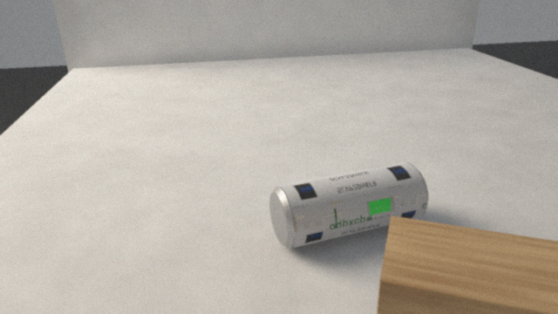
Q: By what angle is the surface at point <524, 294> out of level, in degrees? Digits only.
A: 0
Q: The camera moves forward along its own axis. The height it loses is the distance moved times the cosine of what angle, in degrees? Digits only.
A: 65
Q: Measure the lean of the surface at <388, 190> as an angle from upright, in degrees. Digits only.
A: 42
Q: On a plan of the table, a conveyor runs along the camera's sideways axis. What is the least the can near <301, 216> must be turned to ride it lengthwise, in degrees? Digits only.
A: 20
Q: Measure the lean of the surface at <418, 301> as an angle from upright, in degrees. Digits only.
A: 0
